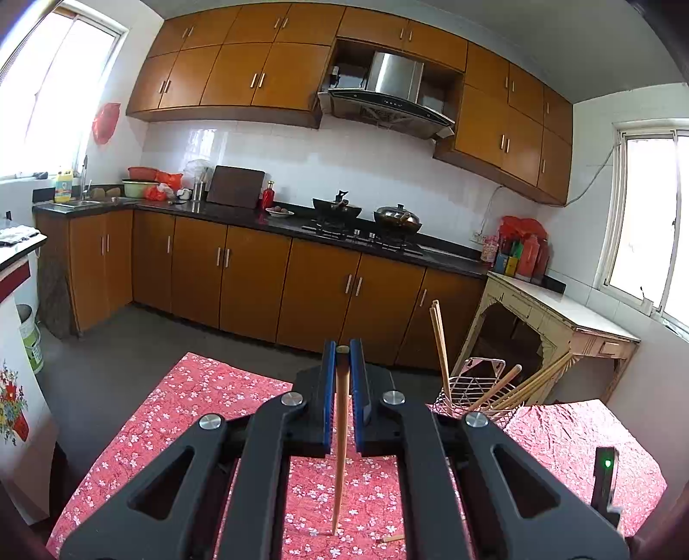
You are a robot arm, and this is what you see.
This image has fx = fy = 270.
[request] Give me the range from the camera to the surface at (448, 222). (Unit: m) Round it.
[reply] 1.9 m
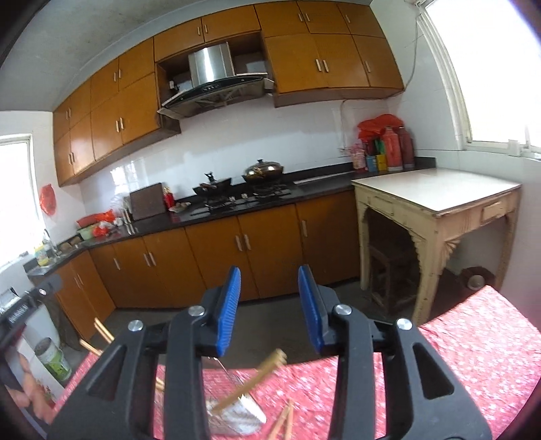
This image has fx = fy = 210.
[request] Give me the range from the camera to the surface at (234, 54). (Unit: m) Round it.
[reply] 1.4 m
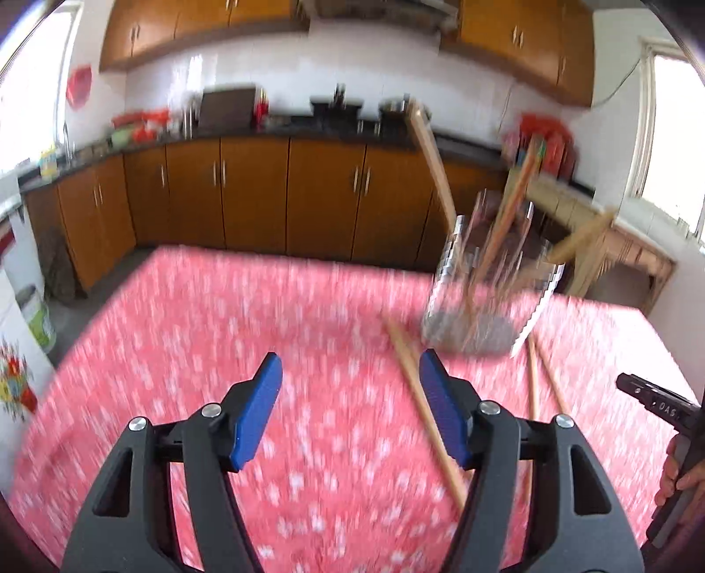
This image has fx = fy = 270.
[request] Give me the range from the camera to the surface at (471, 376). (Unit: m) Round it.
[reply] 0.3 m
